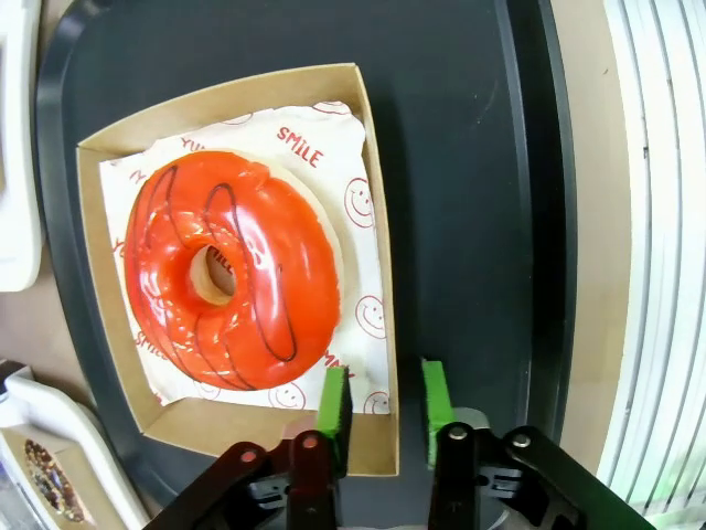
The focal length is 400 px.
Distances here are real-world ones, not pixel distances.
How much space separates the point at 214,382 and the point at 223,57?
0.136 m

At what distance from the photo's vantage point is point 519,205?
13.9 cm

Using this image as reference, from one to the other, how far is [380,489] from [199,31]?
0.242 m

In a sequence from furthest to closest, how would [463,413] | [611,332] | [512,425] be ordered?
[512,425] > [611,332] > [463,413]

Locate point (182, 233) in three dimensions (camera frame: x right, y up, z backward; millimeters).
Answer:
(-57, 13, -126)

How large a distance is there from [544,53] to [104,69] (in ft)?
0.700

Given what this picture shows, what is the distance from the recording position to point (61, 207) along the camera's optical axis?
19.3cm

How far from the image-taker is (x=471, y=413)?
0.119 meters

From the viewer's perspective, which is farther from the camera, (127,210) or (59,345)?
(59,345)

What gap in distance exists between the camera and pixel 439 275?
0.153 m

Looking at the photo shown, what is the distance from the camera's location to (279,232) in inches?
4.63

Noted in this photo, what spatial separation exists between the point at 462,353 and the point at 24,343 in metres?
0.337

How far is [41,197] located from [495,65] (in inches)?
9.80

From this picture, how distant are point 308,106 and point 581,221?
4.28 inches

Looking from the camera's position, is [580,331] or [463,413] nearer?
[463,413]

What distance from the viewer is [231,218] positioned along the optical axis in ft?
0.387

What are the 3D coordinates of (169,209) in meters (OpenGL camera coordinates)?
(-0.062, 0.021, -0.124)

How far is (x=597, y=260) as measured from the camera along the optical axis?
136 millimetres

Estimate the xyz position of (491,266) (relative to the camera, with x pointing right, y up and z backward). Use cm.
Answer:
(5.3, 0.2, -14.7)

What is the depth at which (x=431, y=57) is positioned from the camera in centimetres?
13.3

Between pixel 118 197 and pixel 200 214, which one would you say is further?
pixel 118 197

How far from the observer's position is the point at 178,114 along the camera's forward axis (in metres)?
0.130

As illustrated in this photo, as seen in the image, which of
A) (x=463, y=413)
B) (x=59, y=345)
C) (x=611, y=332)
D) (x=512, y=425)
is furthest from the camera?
(x=59, y=345)
